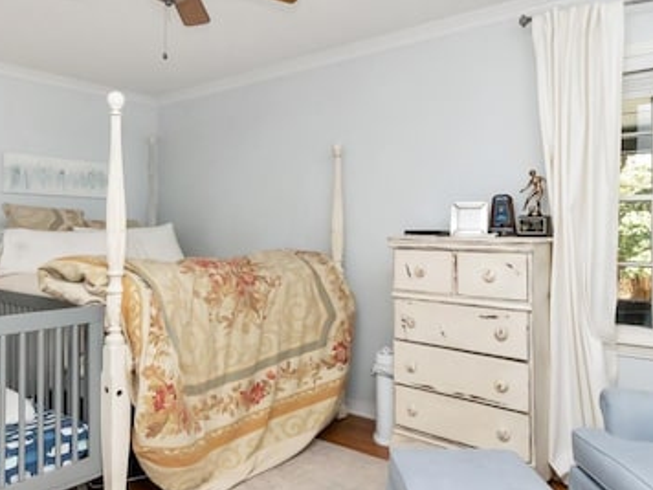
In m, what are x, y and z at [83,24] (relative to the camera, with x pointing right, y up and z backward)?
(-1.39, 1.25, -3.09)

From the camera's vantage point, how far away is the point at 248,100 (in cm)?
415

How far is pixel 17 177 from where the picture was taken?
3864 mm

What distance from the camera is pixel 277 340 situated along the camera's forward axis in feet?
9.03

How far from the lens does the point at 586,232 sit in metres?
2.60

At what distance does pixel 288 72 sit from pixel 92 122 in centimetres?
168

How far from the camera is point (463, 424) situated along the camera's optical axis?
2571mm

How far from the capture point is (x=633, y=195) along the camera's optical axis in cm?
273

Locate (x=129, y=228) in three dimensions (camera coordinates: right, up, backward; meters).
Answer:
(-1.48, 0.12, -4.02)

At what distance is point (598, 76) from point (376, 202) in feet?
4.49

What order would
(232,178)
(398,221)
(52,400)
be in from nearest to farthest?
(52,400) < (398,221) < (232,178)

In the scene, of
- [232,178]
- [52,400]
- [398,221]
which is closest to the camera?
[52,400]

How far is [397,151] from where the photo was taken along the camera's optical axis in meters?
3.39

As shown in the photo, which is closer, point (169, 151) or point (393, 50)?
point (393, 50)

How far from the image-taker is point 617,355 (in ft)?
8.65

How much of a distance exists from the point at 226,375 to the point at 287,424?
542 millimetres

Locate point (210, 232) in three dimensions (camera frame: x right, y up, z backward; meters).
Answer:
(-0.96, 0.10, -4.40)

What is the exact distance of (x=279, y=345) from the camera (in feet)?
9.07

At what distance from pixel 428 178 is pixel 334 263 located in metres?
0.74

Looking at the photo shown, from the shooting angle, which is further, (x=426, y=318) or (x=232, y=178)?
(x=232, y=178)

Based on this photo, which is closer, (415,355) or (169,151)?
(415,355)

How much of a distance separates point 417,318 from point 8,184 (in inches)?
120

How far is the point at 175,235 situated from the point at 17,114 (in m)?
1.41
